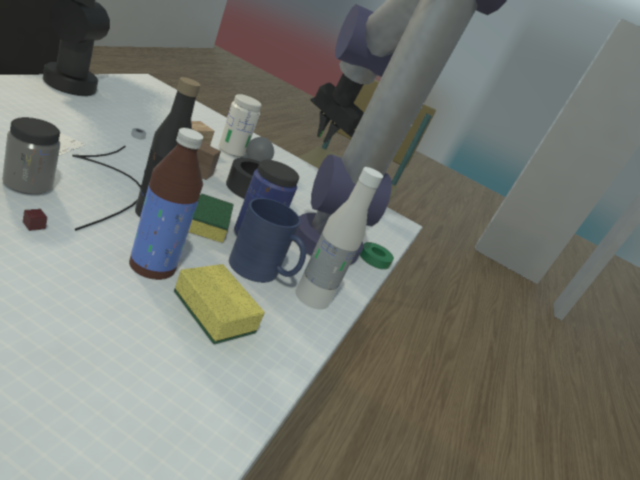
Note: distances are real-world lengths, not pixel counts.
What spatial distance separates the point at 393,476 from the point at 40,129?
1.330m

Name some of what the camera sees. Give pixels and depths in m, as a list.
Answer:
- bottle (168, 209): 0.638 m
- cube (34, 219): 0.669 m

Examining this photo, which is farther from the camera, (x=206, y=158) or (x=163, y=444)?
(x=206, y=158)

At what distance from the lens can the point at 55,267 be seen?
0.636m

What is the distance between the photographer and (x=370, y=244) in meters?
1.019

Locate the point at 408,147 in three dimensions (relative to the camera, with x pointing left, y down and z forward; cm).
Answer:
(-40.8, -42.6, 230.2)

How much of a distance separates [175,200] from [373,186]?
0.882 feet

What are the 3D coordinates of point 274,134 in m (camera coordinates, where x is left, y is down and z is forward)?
(0.350, -0.811, 3.836)

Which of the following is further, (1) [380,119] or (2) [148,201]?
(1) [380,119]

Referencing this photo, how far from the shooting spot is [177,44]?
4.935 m

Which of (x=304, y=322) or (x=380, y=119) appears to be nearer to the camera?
(x=304, y=322)

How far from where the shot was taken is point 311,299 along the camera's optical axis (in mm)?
776

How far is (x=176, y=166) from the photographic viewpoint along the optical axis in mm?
623

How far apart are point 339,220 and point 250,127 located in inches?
20.54

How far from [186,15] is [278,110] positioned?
4.664 feet

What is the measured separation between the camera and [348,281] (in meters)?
0.896

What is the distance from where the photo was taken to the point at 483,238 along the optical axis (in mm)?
3372

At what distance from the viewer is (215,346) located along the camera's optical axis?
62.9 cm
